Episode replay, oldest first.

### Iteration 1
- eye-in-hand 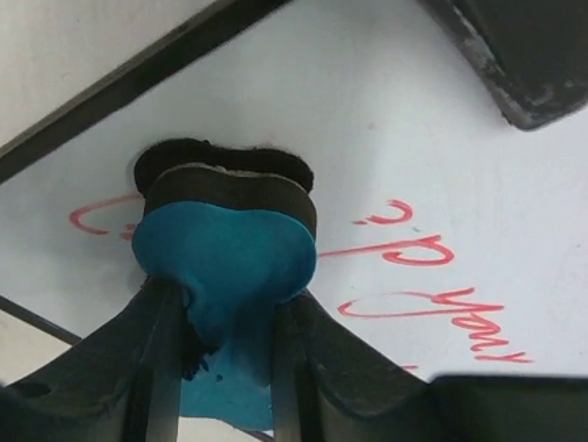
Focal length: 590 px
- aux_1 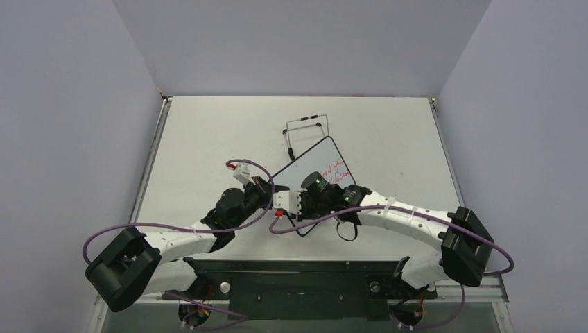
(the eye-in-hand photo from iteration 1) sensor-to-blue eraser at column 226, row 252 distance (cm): 11.7

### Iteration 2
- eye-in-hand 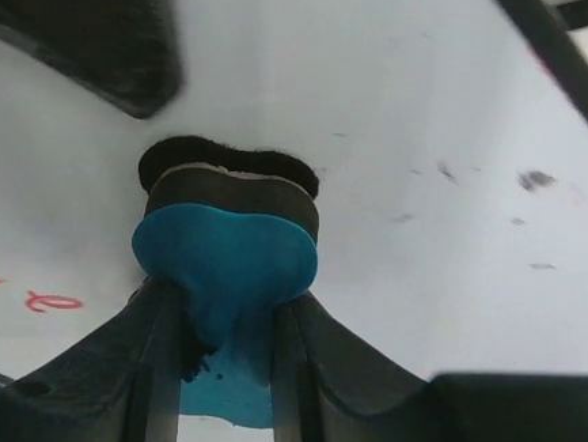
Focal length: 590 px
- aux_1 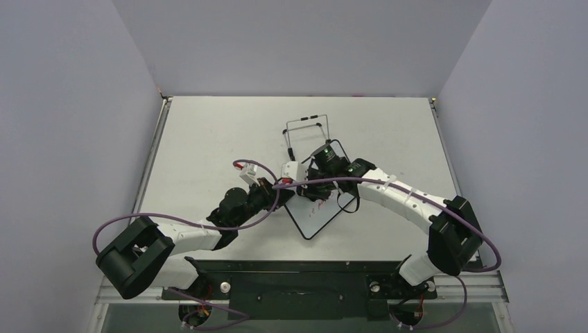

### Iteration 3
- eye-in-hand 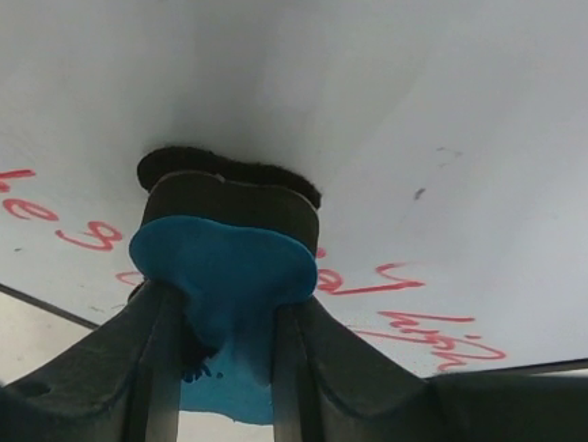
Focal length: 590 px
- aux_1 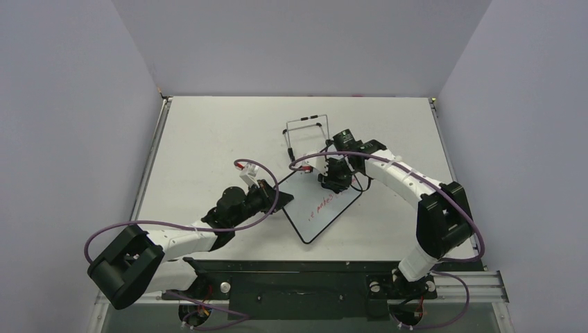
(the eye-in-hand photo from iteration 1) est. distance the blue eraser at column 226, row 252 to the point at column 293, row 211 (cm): 1.5
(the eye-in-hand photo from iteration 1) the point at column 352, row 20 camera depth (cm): 10.1
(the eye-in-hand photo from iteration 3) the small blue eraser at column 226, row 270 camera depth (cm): 11.4
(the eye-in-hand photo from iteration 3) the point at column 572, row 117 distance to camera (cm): 10.9
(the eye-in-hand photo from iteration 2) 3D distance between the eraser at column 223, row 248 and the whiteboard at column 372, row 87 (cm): 4.1
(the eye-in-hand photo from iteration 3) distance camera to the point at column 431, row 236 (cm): 14.7
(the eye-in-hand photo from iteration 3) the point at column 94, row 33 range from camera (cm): 10.0
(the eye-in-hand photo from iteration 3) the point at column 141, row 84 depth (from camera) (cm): 11.0
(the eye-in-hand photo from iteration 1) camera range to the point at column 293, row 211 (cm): 11.7
